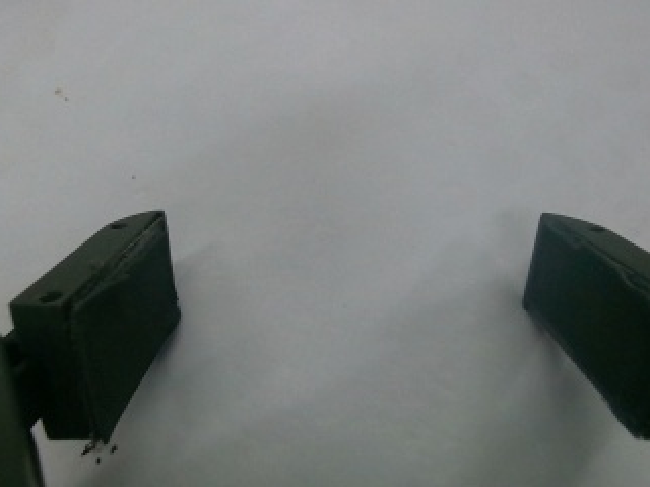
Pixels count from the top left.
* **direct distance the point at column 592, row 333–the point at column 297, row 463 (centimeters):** 6.0
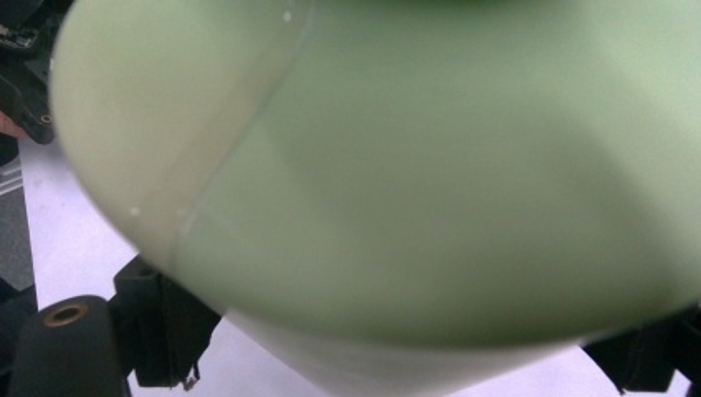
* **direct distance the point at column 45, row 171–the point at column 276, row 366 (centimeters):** 22.7
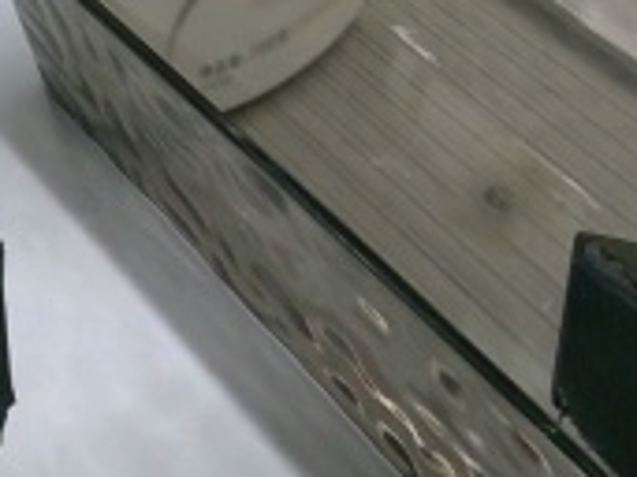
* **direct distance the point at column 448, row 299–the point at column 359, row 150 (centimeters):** 5.3
